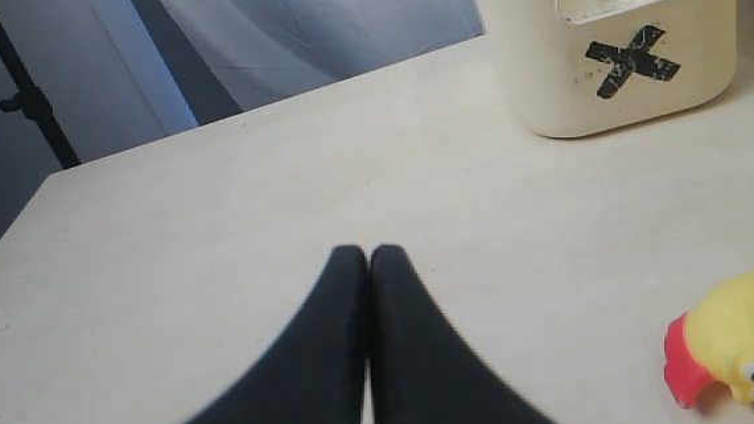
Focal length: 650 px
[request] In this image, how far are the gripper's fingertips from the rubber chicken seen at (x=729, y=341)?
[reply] I'd put it at 0.218 m.
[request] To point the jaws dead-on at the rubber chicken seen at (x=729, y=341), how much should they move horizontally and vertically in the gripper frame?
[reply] Move the gripper 0.148 m right and 0.108 m down.
